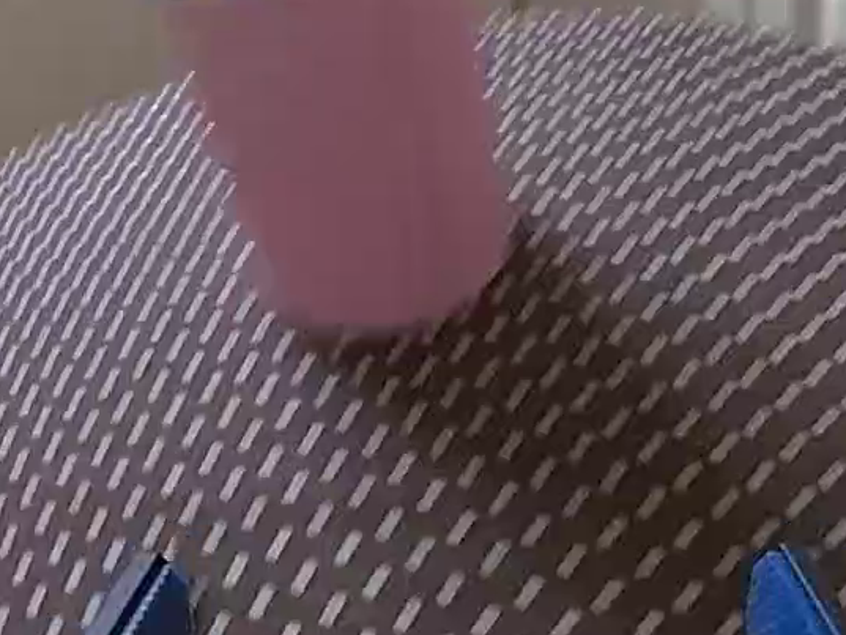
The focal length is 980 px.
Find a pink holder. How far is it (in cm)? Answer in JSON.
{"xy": [336, 68], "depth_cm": 22.4}
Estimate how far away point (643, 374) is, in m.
0.252
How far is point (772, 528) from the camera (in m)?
0.211
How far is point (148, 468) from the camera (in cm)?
25.1
